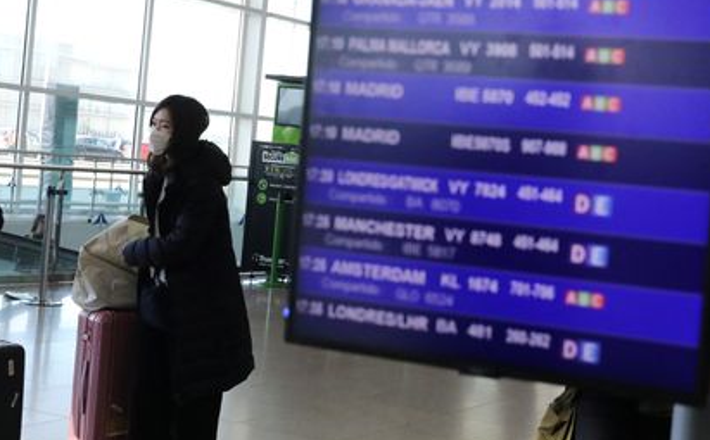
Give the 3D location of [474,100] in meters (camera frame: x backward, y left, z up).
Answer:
(-1.99, -0.19, 0.19)

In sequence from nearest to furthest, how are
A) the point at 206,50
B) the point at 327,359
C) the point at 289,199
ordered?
the point at 327,359
the point at 289,199
the point at 206,50

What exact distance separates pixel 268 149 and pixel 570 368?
1363cm

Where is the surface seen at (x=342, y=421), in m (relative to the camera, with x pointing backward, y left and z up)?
(-7.78, 0.07, -1.23)

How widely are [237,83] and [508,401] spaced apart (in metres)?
12.3

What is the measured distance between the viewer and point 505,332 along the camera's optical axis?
1.98 metres

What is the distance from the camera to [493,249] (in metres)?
1.99

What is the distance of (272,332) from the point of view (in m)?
11.2

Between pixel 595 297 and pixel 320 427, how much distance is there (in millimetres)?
5810

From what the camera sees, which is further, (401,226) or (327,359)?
(327,359)

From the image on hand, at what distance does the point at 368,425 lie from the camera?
25.4 feet

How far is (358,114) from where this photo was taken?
6.92 ft

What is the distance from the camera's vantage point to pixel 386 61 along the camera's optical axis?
6.81 ft

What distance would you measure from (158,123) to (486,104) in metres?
4.06

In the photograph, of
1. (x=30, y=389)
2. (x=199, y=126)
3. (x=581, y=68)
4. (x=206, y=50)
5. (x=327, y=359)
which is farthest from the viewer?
(x=206, y=50)

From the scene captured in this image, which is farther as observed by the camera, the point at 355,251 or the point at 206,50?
the point at 206,50

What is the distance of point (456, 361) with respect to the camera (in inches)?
79.5

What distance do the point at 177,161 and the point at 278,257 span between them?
9.16m

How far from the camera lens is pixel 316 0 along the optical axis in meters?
2.14

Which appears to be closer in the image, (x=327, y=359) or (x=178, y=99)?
(x=178, y=99)

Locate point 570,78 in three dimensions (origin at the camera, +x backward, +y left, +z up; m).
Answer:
(-1.90, -0.33, 0.22)

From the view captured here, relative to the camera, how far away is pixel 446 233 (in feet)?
6.65

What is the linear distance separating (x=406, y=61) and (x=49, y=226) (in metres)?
10.7
